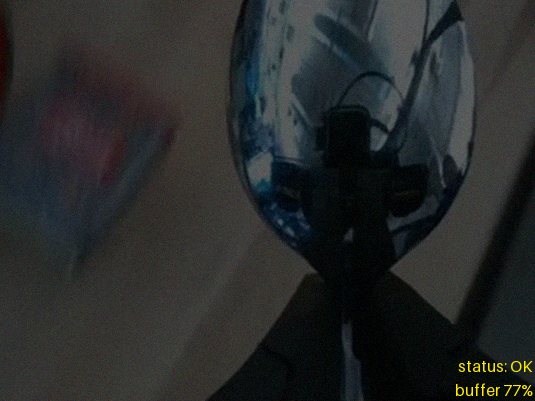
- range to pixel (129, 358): 0.280 m
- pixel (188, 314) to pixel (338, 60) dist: 0.217 m
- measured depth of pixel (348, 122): 0.101 m
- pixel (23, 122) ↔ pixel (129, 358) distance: 0.122 m
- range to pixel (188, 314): 0.295 m
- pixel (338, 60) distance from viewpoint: 0.102 m
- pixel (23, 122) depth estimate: 0.246 m
